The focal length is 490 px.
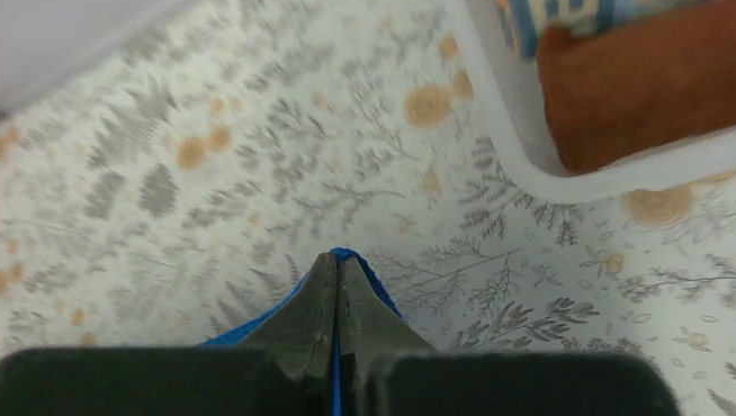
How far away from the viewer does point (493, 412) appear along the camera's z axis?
32mm

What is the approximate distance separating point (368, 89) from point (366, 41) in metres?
0.048

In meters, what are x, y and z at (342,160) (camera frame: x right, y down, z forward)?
(-0.023, -0.043, 0.438)

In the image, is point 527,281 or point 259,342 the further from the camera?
point 527,281

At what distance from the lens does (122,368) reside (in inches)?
1.28

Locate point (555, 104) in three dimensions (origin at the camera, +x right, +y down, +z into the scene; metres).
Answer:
(0.110, -0.061, 0.293)

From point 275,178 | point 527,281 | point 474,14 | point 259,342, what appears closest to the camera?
point 259,342

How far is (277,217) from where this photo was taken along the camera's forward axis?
0.457 metres

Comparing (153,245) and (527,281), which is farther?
(153,245)

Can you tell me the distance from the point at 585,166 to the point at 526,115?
5.0 centimetres

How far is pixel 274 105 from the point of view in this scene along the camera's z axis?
0.481 m

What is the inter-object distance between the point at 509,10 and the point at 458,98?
92 mm

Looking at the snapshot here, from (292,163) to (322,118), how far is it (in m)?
0.051

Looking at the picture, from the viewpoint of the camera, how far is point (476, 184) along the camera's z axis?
0.386 metres

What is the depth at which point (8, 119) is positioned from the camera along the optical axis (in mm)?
678

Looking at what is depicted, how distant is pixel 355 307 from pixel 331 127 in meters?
0.363

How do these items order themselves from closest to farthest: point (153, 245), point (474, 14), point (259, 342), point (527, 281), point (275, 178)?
point (259, 342) < point (474, 14) < point (527, 281) < point (275, 178) < point (153, 245)

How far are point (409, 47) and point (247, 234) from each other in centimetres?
22.9

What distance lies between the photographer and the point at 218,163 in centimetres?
49.8

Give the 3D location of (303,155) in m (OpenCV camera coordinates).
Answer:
(-0.061, -0.049, 0.456)

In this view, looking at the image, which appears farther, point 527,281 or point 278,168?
point 278,168

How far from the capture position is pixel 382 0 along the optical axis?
450mm

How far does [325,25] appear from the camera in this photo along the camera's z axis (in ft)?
1.545
